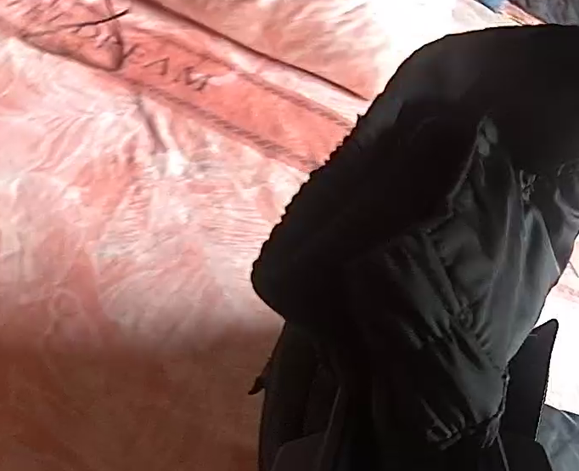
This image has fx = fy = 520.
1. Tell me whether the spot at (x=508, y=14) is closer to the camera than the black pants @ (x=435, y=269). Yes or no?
No
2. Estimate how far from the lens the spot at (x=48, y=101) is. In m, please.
The camera is 0.507 metres from the spot at (x=48, y=101).
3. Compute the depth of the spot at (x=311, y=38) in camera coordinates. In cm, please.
65.7 centimetres from the camera.
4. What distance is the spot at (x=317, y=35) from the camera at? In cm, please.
Close to 65.3 centimetres.
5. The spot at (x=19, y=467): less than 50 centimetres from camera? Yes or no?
Yes
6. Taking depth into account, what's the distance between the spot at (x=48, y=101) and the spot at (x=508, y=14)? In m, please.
About 1.332 metres apart.
